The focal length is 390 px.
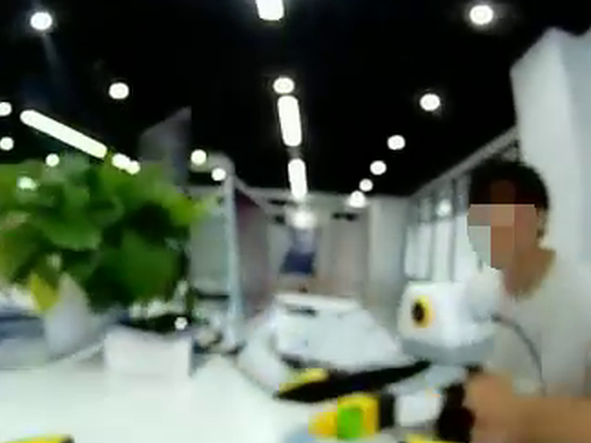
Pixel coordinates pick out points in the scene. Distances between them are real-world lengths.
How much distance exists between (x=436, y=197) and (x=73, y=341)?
5787 millimetres

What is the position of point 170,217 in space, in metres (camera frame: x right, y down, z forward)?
(-0.159, -0.006, 0.483)

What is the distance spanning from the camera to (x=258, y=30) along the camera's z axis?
299.0cm

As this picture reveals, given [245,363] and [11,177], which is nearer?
[11,177]

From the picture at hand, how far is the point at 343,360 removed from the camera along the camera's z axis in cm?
53.1

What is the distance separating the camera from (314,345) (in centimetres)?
59.9

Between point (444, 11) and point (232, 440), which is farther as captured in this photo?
point (444, 11)

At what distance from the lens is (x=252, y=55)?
3.402 meters

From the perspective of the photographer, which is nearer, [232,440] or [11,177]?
[232,440]

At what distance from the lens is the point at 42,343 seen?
0.423m

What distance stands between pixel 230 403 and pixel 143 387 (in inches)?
3.79

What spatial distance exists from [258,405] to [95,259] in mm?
230

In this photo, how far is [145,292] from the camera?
0.413 m

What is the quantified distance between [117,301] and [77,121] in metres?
4.846

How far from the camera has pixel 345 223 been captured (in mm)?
6464

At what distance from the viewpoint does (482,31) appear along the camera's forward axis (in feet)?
8.547

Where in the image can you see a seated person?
(542, 334)

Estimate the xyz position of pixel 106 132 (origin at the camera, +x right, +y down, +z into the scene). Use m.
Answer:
(-2.416, -1.226, 4.585)

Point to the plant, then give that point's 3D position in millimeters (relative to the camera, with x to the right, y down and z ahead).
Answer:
[95, 234], at (-198, 9, 354)
